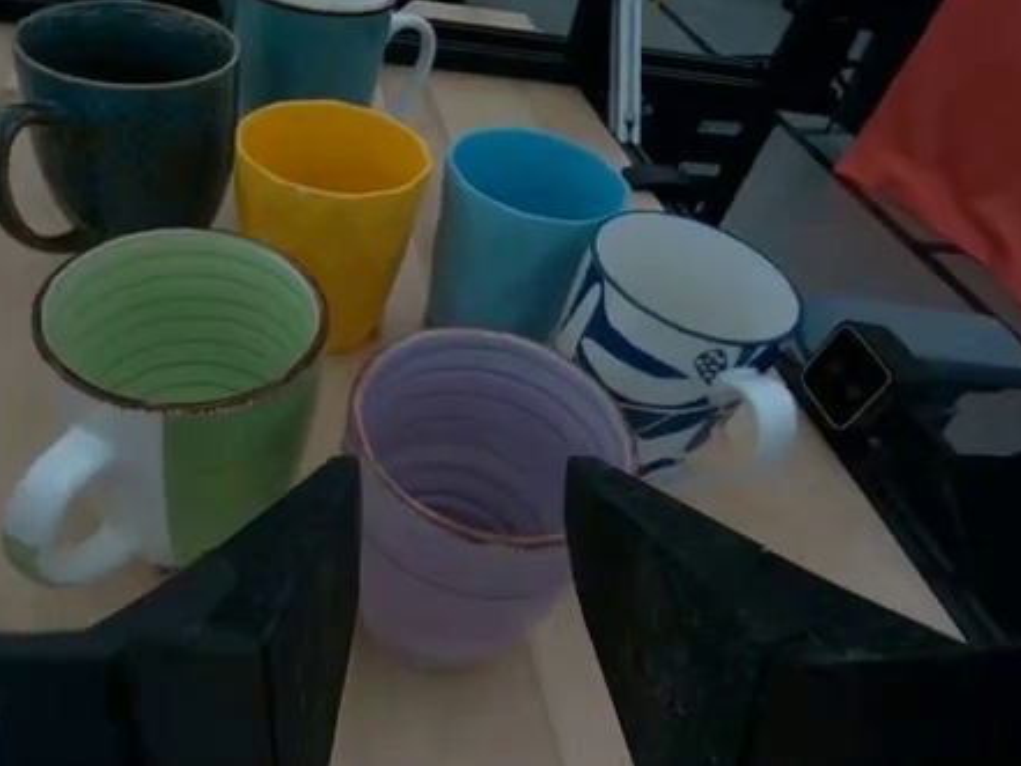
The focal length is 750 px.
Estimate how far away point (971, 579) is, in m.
0.335
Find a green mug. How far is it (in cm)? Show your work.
Position in the image: (181, 315)
Edges: (145, 560), (193, 230)
Size in the image = √((193 − 145)² + (560 − 230)²) = 333 px
Physical size ≈ 11.4 cm
Distance = focal length × physical size / size in the image = 750 × 11.4 / 333 = 25.7 cm
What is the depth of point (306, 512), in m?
0.084
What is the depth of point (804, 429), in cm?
40.3
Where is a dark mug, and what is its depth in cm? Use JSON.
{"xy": [126, 61], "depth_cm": 37.7}
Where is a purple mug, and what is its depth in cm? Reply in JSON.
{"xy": [475, 408], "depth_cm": 26.3}
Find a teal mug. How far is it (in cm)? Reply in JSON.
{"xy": [320, 21], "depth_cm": 42.1}
